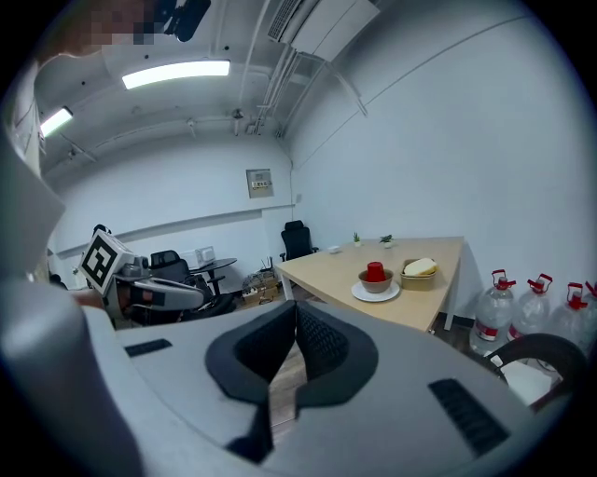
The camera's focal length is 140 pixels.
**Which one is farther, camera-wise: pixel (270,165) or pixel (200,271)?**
Pixel (270,165) is more distant.

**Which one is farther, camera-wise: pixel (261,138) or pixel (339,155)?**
Pixel (261,138) is more distant.

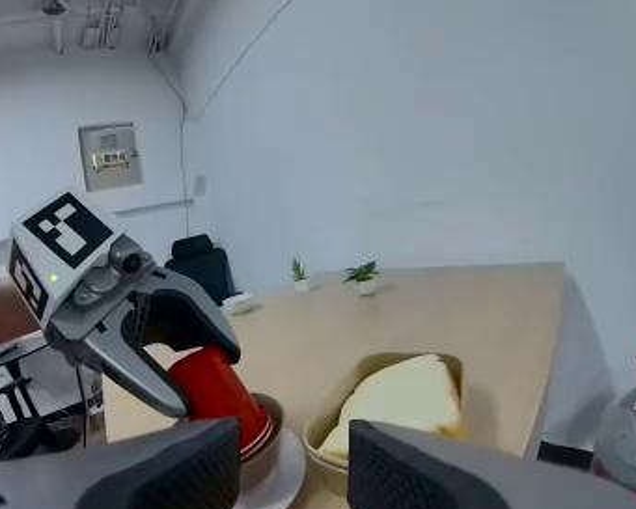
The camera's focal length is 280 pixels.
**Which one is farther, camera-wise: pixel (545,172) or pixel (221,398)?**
Pixel (545,172) is more distant.

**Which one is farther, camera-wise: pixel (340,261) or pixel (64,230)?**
Pixel (340,261) is more distant.

